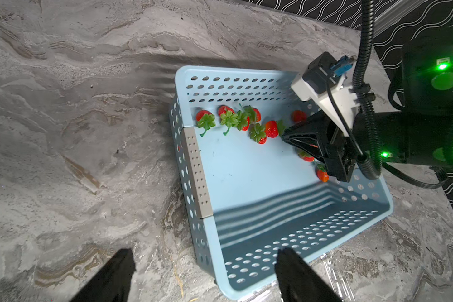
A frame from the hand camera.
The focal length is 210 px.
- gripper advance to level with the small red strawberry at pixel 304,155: 25.1 cm.
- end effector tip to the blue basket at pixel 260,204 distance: 22.9 cm.
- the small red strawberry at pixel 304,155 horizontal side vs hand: Right.
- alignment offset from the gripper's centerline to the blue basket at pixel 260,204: 7.8 cm to the right and 12.6 cm down.
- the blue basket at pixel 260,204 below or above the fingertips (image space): Above.
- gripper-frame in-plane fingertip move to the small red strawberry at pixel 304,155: 16.7 cm to the right and 9.1 cm down.
